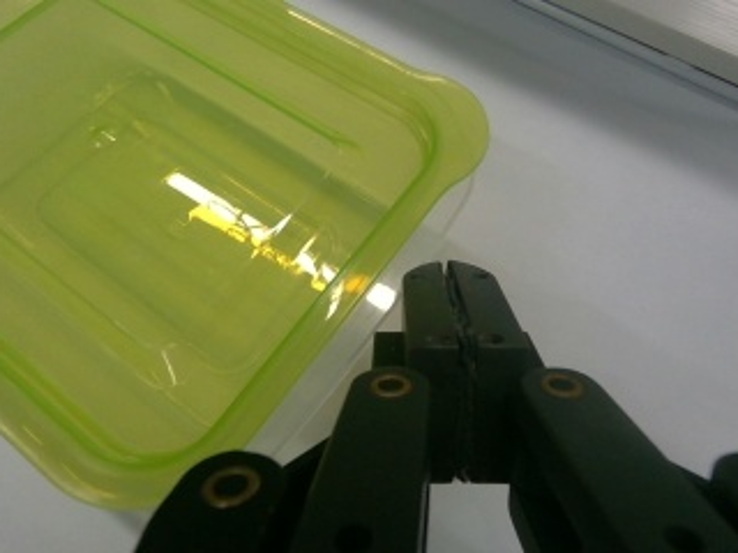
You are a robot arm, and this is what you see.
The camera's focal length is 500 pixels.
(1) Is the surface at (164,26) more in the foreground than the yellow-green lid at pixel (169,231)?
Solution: No.
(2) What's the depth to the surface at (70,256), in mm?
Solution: Around 164 millimeters.
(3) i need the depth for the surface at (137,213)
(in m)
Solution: Around 0.170 meters.
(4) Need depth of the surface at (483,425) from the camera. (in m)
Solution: Around 0.077 meters.
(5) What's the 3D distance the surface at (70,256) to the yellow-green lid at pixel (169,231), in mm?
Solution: Around 31 millimeters.
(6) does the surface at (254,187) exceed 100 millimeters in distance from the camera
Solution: Yes.
